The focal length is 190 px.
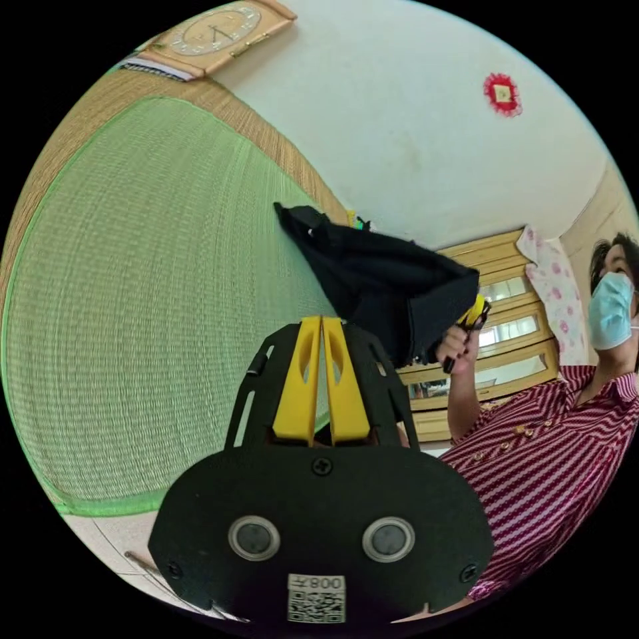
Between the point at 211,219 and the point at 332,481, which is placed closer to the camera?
the point at 332,481

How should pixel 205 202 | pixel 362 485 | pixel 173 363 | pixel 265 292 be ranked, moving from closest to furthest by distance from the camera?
1. pixel 362 485
2. pixel 173 363
3. pixel 205 202
4. pixel 265 292

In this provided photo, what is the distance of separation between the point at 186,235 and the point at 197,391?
0.171m

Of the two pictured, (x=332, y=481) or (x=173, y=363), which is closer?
(x=332, y=481)

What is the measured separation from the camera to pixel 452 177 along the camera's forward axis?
72.3 cm

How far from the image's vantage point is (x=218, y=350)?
194mm

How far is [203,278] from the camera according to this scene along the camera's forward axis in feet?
0.602

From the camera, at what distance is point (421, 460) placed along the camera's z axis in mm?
46

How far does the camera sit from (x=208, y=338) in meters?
0.183

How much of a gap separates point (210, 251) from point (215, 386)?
15.8 centimetres

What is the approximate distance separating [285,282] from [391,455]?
1.014 feet

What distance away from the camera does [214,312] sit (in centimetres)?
19.5

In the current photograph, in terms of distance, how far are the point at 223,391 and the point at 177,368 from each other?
0.060 m

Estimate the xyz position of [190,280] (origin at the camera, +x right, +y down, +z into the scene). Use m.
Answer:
(-0.144, -0.048, 0.169)

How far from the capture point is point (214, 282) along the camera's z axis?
197mm

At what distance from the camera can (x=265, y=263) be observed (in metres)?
0.281

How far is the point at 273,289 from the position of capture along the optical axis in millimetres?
289

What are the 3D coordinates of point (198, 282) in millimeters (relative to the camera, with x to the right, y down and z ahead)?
(-139, -47, 178)

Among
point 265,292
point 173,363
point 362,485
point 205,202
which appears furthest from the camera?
point 265,292

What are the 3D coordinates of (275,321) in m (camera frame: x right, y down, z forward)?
(-0.074, -0.007, 0.286)

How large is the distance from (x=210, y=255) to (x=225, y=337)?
0.100 meters

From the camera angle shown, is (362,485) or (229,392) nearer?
(362,485)

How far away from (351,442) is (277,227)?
34.9 cm
